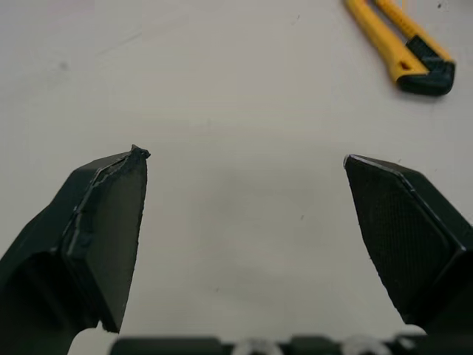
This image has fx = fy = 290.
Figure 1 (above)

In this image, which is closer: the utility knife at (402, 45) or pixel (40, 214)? pixel (40, 214)
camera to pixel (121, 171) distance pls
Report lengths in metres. 0.07
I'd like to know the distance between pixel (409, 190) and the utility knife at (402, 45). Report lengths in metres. 0.22
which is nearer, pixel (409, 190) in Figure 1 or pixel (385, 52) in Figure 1 pixel (409, 190) in Figure 1
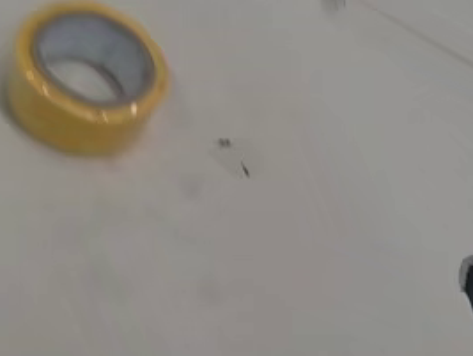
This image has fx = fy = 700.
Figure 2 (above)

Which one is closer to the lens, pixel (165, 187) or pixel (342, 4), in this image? pixel (165, 187)
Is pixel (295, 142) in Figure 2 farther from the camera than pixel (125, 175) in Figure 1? yes
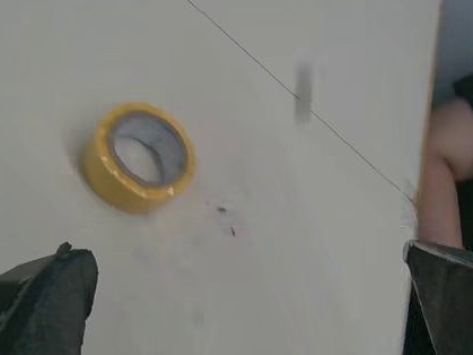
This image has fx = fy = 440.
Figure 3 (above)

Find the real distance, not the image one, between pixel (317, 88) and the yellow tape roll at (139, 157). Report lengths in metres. 0.18
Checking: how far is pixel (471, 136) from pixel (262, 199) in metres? 0.37
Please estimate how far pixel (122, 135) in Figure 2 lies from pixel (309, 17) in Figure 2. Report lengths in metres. 0.13
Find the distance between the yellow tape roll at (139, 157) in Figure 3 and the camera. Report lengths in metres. 0.20
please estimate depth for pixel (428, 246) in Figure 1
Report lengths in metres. 0.06
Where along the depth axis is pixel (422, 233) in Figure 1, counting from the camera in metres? 0.06
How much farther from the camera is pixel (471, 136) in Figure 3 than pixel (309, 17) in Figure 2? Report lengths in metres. 0.21
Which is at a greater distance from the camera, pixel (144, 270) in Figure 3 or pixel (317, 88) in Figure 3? pixel (317, 88) in Figure 3
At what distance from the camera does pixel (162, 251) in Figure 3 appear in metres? 0.20
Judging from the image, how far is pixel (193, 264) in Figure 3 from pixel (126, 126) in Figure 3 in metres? 0.07
